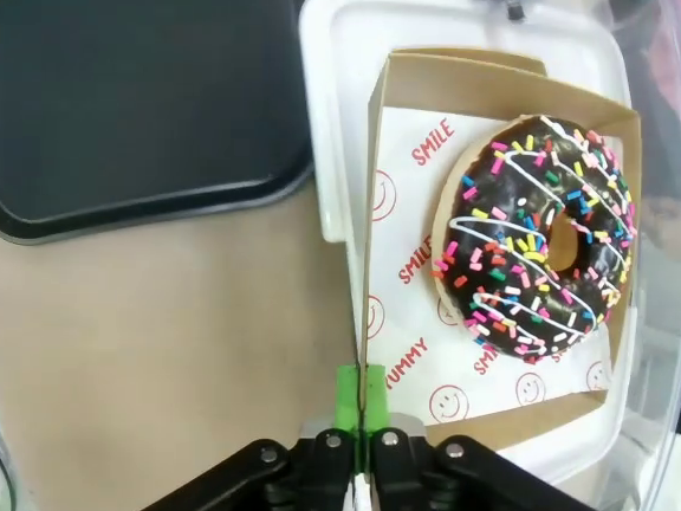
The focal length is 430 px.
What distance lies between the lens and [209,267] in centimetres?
26.7

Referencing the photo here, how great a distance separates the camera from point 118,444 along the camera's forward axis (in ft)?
0.901

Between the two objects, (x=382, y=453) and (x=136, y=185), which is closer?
(x=382, y=453)

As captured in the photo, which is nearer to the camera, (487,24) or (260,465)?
(260,465)

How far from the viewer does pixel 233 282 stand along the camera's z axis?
0.886ft

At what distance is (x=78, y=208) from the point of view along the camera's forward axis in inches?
9.81

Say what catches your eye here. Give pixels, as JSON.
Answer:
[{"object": "donut", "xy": [542, 253]}, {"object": "cardboard wall", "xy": [420, 84]}]

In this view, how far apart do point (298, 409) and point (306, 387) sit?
0.018 meters

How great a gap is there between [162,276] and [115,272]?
1.34 inches

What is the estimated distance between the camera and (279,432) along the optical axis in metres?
0.284

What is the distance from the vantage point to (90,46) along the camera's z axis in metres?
0.239

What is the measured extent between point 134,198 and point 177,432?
0.546ft

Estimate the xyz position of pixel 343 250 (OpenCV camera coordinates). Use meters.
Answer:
(0.002, -0.003, 0.272)

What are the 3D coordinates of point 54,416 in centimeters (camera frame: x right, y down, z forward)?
(-22.2, 12.4, 26.8)

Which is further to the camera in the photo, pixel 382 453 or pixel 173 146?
pixel 173 146

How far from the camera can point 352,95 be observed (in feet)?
0.777

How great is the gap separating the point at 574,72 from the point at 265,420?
33.3 centimetres

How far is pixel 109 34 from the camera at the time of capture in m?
0.240
